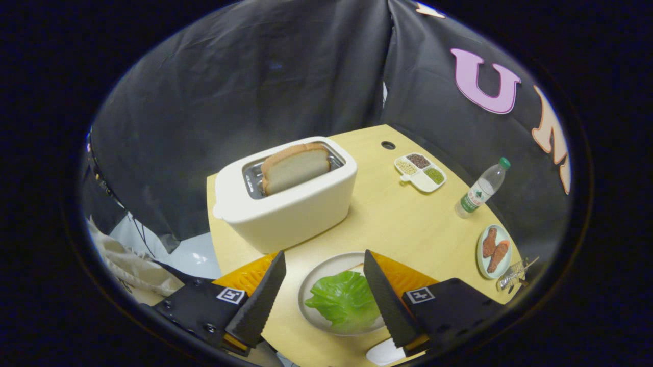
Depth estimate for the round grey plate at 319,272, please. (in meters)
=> about 0.263 meters
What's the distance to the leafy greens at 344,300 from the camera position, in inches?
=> about 8.4 inches
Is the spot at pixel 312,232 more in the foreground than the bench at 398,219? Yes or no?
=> yes
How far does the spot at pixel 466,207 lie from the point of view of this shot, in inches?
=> about 13.6 inches
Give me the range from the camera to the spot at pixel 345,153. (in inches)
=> about 10.2 inches
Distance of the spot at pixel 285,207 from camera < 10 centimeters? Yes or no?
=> no
